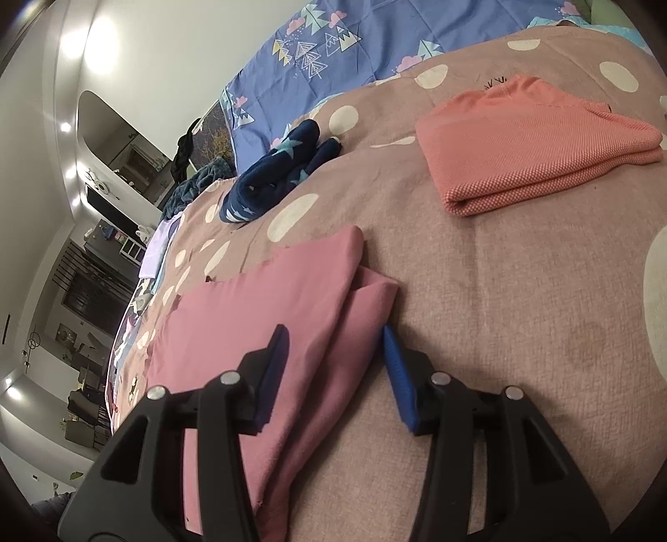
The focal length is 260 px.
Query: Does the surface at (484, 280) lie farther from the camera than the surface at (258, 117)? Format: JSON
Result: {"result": false}
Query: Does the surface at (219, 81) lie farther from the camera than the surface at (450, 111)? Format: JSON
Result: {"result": true}
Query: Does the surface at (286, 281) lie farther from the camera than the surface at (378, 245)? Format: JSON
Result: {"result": true}
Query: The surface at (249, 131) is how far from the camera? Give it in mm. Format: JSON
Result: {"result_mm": 986}
